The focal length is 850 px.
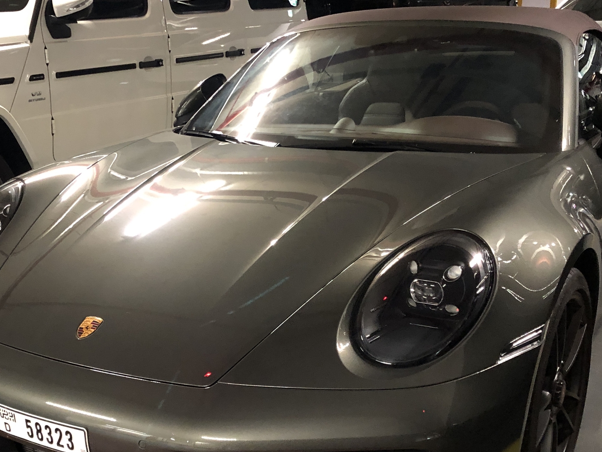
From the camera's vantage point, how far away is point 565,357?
7.50ft

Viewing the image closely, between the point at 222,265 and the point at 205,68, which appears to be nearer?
the point at 222,265

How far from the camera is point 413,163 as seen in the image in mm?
2491

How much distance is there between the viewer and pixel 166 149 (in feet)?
9.37

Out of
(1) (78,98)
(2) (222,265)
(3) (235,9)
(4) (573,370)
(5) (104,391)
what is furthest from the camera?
(3) (235,9)

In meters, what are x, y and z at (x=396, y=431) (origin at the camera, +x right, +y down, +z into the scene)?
(0.19, 0.40, 1.68)

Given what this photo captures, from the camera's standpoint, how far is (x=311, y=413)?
1.69 meters

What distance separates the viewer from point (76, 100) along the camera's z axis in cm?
435

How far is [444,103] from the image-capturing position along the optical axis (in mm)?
2808

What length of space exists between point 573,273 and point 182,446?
1118 mm

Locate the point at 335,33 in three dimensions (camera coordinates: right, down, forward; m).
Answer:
(0.12, -0.70, 3.22)

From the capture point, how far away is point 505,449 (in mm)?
1867

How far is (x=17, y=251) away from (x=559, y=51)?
5.91 feet

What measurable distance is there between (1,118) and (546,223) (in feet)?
9.18

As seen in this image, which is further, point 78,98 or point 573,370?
point 78,98

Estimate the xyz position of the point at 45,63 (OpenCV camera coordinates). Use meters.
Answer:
(-1.25, -0.80, 4.14)

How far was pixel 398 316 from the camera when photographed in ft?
6.24

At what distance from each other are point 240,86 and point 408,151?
85 cm

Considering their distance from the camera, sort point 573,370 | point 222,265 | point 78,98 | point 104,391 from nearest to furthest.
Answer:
point 104,391 → point 222,265 → point 573,370 → point 78,98

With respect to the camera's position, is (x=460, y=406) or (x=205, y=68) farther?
(x=205, y=68)

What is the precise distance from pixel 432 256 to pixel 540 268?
26 centimetres

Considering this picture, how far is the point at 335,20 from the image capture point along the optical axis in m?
3.31

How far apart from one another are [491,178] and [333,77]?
0.86 m
